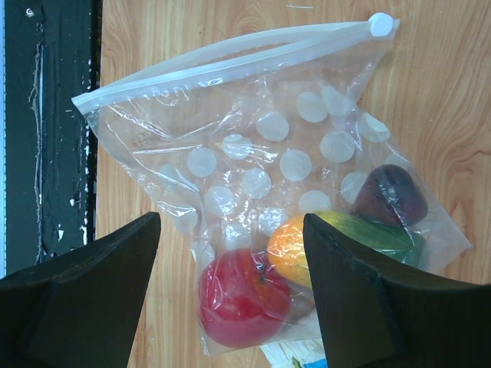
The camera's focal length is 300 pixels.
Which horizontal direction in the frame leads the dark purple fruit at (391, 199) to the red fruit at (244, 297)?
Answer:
left
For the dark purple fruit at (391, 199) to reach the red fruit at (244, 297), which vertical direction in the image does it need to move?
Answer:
down
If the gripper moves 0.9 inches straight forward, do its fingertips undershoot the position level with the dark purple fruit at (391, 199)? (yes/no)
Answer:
yes
